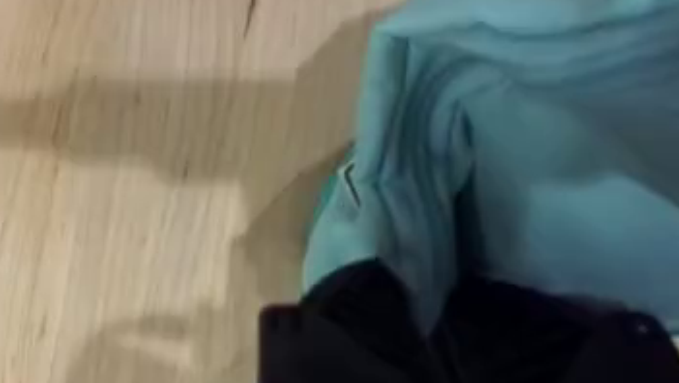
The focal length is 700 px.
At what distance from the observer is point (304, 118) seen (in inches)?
10.27

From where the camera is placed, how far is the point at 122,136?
0.824 ft

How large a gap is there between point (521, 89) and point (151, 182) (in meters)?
0.130

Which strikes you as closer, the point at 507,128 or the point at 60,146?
the point at 507,128

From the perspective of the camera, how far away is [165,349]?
0.827 ft

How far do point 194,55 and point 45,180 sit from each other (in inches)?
2.80

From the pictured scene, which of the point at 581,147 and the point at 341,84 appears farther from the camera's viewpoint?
the point at 341,84

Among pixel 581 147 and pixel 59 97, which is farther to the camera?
pixel 59 97

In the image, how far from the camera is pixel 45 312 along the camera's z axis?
246 millimetres

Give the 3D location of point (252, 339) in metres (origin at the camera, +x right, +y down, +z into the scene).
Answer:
(-0.032, 0.055, 0.258)

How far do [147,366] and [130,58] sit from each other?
0.113 metres

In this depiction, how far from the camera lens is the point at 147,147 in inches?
9.94

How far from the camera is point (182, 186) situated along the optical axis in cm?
25.4

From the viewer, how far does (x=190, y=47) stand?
0.838 ft

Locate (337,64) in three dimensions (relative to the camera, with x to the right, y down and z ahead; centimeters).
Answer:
(-0.1, -4.6, 26.3)

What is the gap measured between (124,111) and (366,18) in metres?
0.094

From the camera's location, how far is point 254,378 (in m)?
0.258
